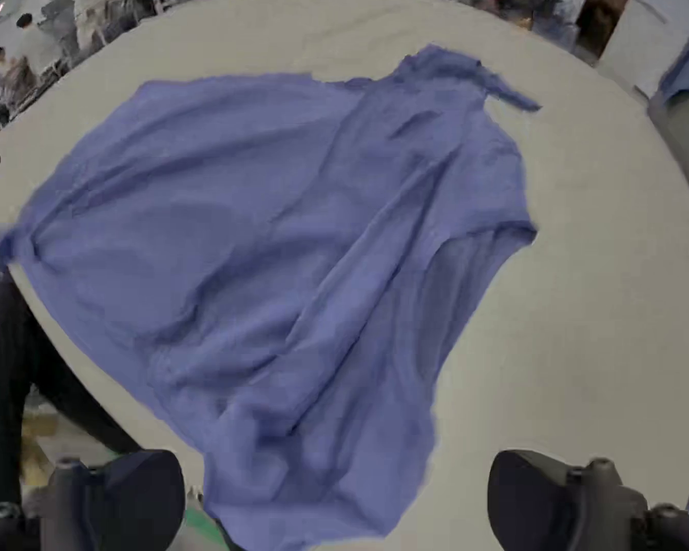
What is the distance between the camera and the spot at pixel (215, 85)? 31.6 centimetres
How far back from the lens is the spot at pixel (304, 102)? 30.8 centimetres
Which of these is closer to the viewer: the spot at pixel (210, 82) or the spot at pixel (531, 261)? the spot at pixel (531, 261)
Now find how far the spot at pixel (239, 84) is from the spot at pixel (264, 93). 4.2 centimetres
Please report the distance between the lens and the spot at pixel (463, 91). 32.7 centimetres
